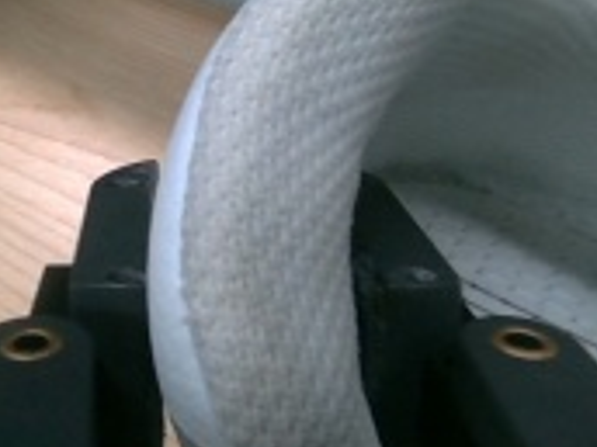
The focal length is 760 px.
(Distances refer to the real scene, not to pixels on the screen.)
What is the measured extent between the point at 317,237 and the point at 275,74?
15 mm

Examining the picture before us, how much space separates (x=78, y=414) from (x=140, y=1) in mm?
150

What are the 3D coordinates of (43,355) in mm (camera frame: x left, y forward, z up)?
(23, 67, -12)

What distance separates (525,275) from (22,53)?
132 millimetres

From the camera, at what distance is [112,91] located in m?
0.179

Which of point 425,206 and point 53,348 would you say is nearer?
point 53,348

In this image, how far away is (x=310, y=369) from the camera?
68 millimetres

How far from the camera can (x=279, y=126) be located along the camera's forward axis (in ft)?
0.216

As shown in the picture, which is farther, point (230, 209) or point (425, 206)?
point (425, 206)

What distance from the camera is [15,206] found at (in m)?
0.169

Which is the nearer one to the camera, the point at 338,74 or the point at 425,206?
the point at 338,74

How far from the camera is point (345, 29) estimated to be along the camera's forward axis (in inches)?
2.66

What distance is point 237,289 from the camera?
65 mm

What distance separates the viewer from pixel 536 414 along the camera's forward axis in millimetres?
65

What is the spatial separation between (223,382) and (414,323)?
2.2cm

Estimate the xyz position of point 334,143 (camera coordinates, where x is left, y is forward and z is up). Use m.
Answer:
(-0.003, 0.069, 0.007)

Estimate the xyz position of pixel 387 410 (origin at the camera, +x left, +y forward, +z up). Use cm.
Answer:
(-0.9, 8.1, -1.9)

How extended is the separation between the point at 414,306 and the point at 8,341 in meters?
0.039

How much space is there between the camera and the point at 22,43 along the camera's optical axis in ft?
0.619

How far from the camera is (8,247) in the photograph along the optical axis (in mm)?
165

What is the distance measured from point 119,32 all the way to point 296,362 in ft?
0.464
